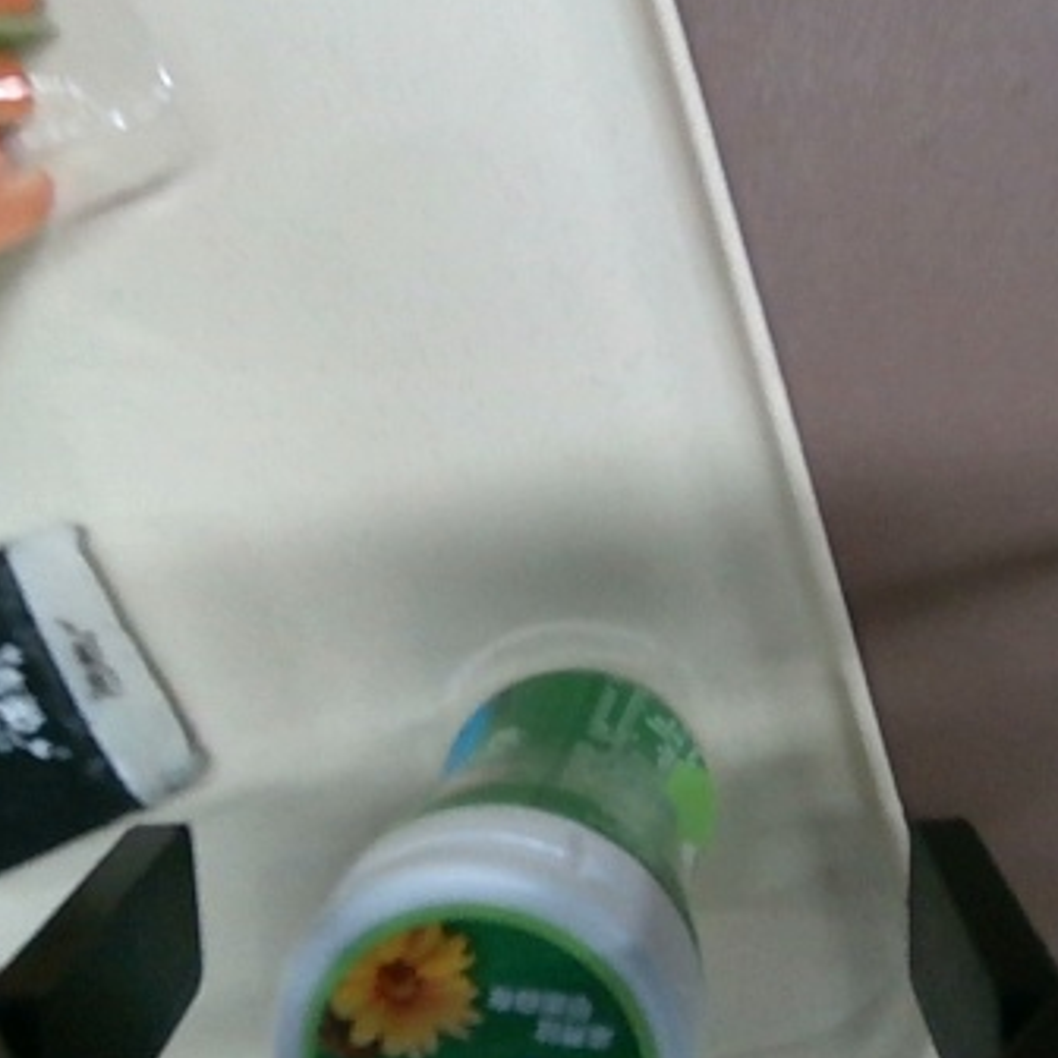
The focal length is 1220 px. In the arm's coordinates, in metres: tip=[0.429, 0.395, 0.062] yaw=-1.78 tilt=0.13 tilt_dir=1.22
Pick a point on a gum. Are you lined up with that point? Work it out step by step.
Gum: pixel (514, 999)
Going straight down, the gripper lands at: (564, 834)
Offset right in the picture ≈ -0.003 m
Offset up in the picture ≈ -0.013 m
Picture right, in the arm's axes = (cos(yaw), sin(yaw)) = (cos(-1.78), sin(-1.78)) = (-0.208, -0.978)
Picture up, in the arm's axes = (-sin(yaw), cos(yaw)) = (0.978, -0.208)
Move = offset right × picture right + offset up × picture up = -0.003 × (-0.208, -0.978) + (-0.013) × (0.978, -0.208) = (-0.012, 0.006) m
Goal = tip + move = (0.429, 0.395) + (-0.012, 0.006) = (0.417, 0.401) m
Distance to move = √((-0.012)² + 0.006²) = 0.013 m
Lined up (within 0.02 m)? 0.013 < 0.02, so yes
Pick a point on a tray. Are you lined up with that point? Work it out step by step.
Tray: pixel (404, 288)
Going straight down, the gripper lands at: (564, 834)
Offset right in the picture ≈ -0.041 m
Offset up in the picture ≈ 0.070 m
Picture right, in the arm's axes = (cos(yaw), sin(yaw)) = (cos(-1.78), sin(-1.78)) = (-0.208, -0.978)
Picture up, in the arm's axes = (-sin(yaw), cos(yaw)) = (0.978, -0.208)
Move = offset right × picture right + offset up × picture up = -0.041 × (-0.208, -0.978) + 0.070 × (0.978, -0.208) = (0.077, 0.026) m
Goal = tip + move = (0.429, 0.395) + (0.077, 0.026) = (0.506, 0.421) m
Distance to move = √(0.077² + 0.026²) = 0.081 m
Lined up (within 0.02 m)? 0.081 ≥ 0.02, so no
